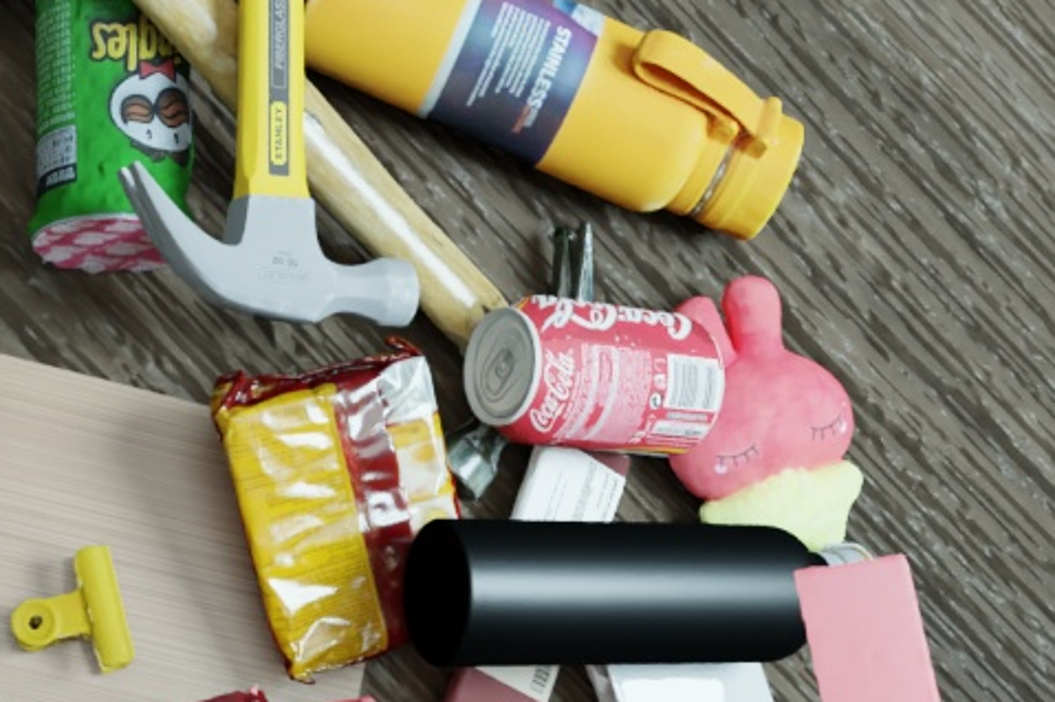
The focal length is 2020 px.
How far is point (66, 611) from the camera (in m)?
0.83
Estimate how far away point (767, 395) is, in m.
0.91
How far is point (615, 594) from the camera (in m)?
0.84
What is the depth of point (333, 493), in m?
0.84
